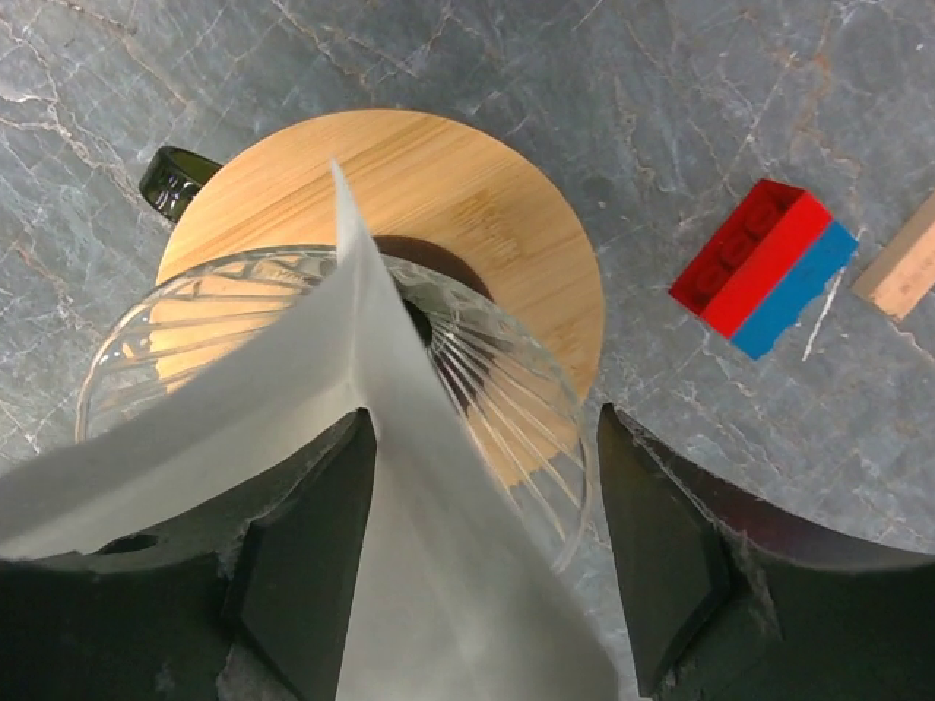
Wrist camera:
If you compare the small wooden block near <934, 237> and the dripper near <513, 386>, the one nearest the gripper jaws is the dripper.
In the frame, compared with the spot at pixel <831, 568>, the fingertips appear higher.
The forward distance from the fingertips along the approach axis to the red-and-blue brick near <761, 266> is 11cm.
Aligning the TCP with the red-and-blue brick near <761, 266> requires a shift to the right.
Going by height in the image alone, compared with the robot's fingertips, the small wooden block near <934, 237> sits higher.
